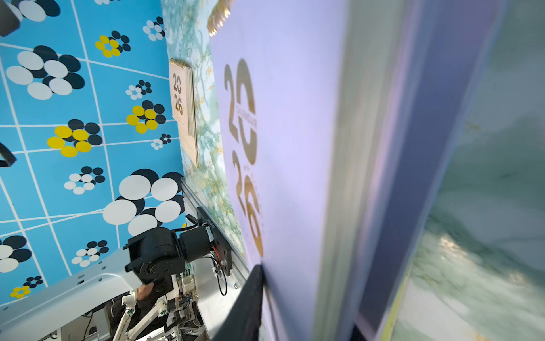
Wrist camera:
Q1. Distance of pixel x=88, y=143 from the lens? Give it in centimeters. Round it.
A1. The depth is 51 cm.

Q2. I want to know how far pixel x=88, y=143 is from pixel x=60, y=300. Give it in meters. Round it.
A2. It comes to 0.38 m.

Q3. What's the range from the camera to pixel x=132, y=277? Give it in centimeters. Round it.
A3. Roughly 33 cm from the viewpoint.

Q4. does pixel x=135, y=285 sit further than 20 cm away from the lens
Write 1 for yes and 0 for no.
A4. 1

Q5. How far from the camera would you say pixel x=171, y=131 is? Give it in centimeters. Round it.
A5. The depth is 61 cm.

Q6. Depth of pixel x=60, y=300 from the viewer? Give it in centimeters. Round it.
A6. It's roughly 29 cm from the lens.

